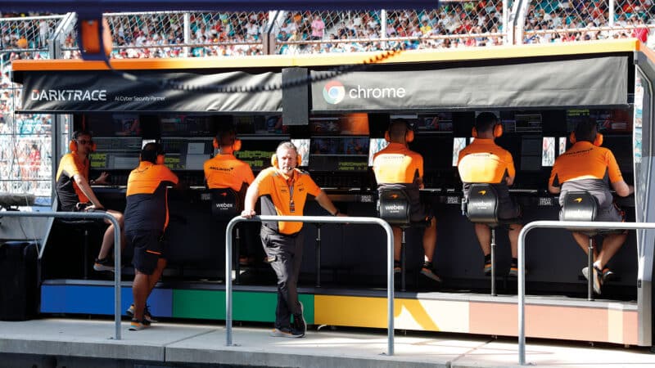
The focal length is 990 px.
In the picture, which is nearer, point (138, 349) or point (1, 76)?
point (138, 349)

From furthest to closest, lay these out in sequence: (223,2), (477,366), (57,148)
(57,148) > (477,366) > (223,2)

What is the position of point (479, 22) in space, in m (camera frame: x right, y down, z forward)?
(1.61, -1.72, 10.52)

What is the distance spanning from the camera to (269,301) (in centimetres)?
825

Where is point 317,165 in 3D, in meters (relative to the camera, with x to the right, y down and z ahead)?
(-0.10, -0.18, 9.77)

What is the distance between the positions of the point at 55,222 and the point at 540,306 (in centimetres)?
457

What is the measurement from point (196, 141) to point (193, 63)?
184cm

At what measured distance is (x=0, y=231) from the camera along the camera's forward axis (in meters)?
10.8

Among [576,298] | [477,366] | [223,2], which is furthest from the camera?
[576,298]

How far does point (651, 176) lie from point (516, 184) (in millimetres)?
1603

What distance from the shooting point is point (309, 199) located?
911 centimetres

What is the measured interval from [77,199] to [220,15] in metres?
3.59

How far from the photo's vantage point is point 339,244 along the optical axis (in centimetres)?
905

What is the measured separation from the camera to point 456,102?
7.81 m

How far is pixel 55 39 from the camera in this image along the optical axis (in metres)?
9.51

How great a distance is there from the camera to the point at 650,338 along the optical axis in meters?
7.17

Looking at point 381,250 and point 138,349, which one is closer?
point 138,349

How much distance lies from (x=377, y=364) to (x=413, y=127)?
3324 millimetres

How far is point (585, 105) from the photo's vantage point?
7.36 m

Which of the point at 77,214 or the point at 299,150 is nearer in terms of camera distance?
the point at 77,214

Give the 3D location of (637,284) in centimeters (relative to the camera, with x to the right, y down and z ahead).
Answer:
(233, 76, 747)

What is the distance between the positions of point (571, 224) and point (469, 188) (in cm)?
188

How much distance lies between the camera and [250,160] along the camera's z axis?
988 centimetres
